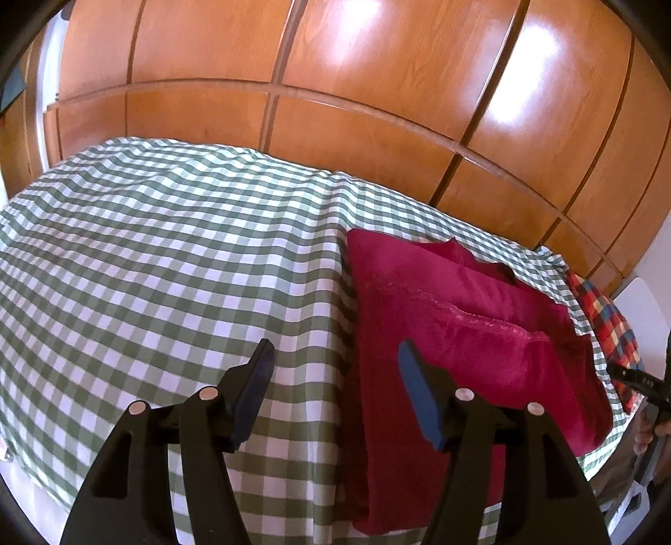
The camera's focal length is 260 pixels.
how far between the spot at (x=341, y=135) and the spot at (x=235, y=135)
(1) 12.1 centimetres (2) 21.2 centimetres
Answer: 2
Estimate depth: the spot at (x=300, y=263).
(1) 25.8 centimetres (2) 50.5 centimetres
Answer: 1
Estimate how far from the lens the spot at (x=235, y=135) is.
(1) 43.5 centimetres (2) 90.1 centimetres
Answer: 1
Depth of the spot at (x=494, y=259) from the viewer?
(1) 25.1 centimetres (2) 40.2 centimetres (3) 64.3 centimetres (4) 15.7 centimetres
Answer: 2
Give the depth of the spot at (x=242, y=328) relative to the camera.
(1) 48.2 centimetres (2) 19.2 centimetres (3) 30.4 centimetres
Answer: 2
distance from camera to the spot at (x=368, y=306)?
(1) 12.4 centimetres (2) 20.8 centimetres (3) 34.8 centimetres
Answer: 2
